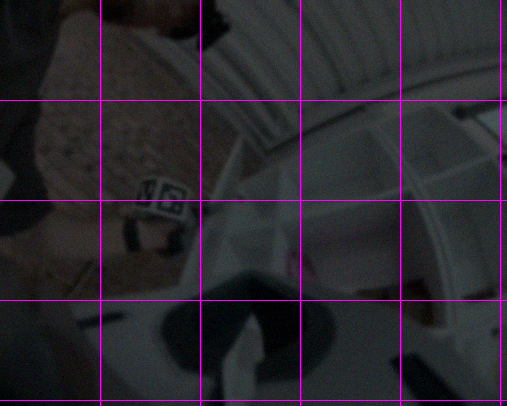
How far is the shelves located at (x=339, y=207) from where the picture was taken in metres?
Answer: 0.356 m
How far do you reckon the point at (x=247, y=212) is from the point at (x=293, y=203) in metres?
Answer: 0.281 m
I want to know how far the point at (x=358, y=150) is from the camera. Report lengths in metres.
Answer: 0.505 m
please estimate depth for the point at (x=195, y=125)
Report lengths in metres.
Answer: 0.832 m
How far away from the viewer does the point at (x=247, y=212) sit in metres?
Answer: 0.798 m
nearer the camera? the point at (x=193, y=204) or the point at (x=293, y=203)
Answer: The point at (x=193, y=204)
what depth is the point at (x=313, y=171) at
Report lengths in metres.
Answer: 0.645 m
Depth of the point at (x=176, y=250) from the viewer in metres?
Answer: 0.276 m
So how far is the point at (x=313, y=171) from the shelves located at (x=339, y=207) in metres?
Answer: 0.335 m
